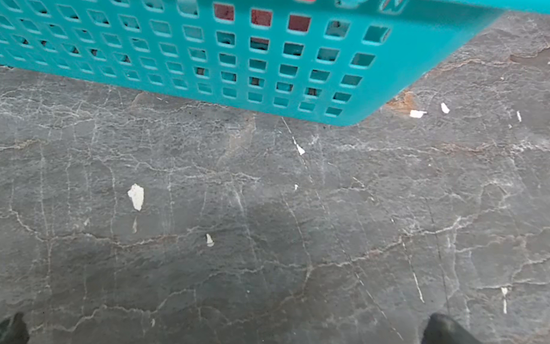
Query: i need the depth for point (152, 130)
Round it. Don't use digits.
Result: Seventeen centimetres.
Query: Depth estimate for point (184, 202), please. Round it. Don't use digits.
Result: Sixteen centimetres.
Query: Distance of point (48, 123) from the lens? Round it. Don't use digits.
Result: Seventeen centimetres.
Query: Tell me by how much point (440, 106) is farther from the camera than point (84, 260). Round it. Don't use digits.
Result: Five centimetres.
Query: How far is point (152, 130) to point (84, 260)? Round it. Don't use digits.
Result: Six centimetres.
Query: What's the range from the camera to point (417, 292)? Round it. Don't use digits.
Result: Sixteen centimetres.
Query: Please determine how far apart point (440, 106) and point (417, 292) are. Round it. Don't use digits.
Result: Eight centimetres.
